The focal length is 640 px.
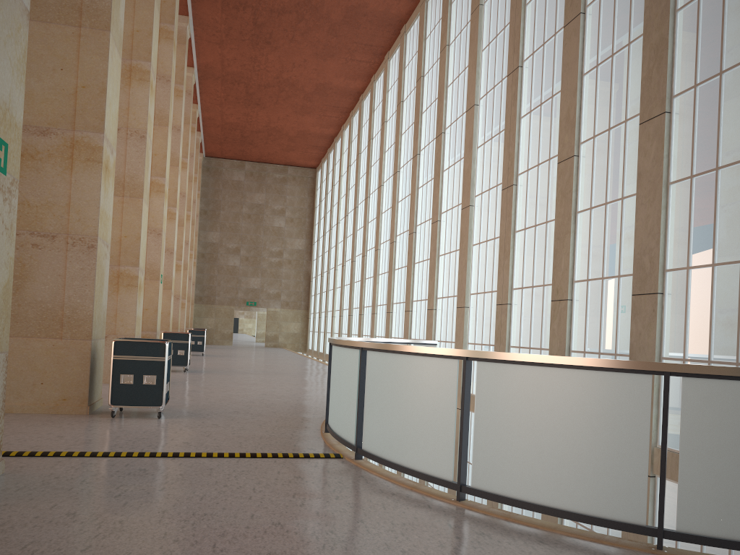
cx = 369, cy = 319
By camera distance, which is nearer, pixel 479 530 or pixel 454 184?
pixel 479 530

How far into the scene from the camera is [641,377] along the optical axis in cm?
614

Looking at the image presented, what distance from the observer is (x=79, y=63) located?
1268 cm

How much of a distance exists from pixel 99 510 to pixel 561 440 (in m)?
4.71

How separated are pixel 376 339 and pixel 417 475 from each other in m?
8.63

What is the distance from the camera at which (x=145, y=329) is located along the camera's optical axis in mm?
25445

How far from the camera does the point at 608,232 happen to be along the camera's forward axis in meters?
14.2

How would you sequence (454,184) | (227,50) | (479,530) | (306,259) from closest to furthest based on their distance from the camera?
(479,530) → (454,184) → (227,50) → (306,259)

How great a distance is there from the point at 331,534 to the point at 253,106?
142 ft

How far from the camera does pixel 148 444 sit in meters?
9.95

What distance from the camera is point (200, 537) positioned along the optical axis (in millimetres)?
5735

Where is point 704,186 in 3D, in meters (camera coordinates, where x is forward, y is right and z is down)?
(11.40, 5.97, -2.38)

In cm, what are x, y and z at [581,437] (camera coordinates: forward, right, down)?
(643, 213, 119)

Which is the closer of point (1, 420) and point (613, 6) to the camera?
point (1, 420)

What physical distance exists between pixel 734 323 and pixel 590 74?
7588 millimetres

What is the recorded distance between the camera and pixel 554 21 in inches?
675

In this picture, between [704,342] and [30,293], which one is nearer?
[704,342]

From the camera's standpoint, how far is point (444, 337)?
24153 mm

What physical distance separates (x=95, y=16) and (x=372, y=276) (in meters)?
24.6

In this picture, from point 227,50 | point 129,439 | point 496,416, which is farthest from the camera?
point 227,50

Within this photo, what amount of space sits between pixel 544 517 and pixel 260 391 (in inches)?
340

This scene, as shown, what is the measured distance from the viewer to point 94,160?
12.7 m

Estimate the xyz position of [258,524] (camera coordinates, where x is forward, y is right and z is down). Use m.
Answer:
(6.20, -1.08, 1.99)
